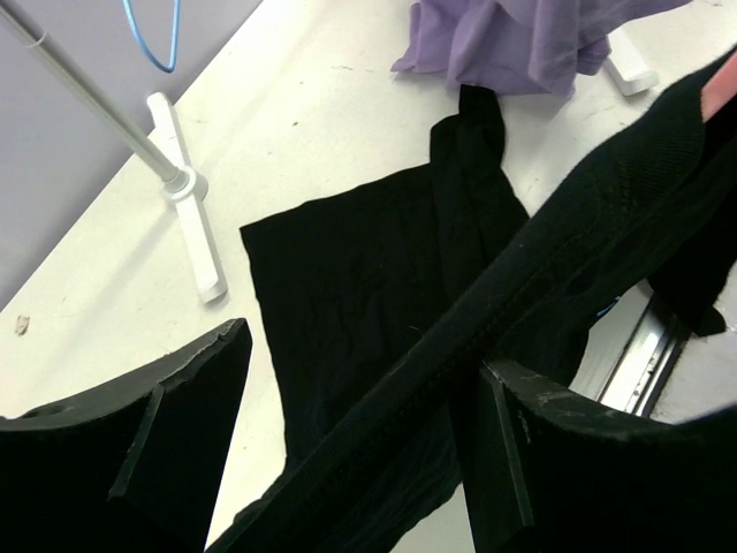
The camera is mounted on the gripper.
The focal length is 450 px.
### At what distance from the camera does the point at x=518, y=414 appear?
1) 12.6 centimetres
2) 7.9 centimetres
2

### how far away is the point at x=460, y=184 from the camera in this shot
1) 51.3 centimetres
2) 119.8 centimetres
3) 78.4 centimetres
1

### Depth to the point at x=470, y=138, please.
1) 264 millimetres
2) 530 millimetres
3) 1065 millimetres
2

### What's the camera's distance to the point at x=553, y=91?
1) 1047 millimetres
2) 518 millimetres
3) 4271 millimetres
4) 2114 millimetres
2

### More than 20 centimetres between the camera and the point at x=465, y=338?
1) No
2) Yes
1

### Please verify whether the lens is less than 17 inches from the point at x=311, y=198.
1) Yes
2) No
2

